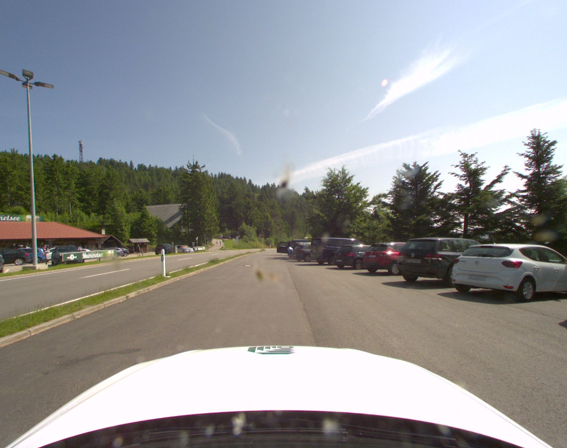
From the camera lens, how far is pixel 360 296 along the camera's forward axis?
778cm

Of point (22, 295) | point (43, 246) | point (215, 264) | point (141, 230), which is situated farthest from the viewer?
point (141, 230)

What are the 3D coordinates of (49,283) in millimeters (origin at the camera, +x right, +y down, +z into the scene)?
(-9363, 2332, 10602)

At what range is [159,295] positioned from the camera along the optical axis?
7.97 metres

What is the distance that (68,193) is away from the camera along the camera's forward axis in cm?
7649

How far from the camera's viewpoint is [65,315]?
5.32m

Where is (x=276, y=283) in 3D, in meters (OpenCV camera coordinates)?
(-0.30, 2.14, 10.09)

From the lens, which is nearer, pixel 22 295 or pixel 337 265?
pixel 22 295

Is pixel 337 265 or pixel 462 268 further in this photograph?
pixel 337 265

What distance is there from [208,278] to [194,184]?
62.7 metres

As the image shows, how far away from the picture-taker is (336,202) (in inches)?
1139

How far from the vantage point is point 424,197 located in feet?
71.8

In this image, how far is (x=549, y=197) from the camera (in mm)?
18703

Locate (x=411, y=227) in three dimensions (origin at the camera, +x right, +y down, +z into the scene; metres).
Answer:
(9.46, 0.33, 21.62)

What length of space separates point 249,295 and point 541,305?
23.5 feet

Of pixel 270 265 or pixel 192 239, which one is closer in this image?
pixel 270 265

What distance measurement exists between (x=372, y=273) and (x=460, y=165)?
14.0m

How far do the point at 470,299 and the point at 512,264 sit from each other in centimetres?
133

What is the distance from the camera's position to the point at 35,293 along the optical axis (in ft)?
27.4

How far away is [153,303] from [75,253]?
51.3ft

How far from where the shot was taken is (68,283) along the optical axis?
10657mm

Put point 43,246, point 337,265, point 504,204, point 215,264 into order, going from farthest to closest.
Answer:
point 43,246, point 504,204, point 215,264, point 337,265

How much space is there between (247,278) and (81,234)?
157 feet
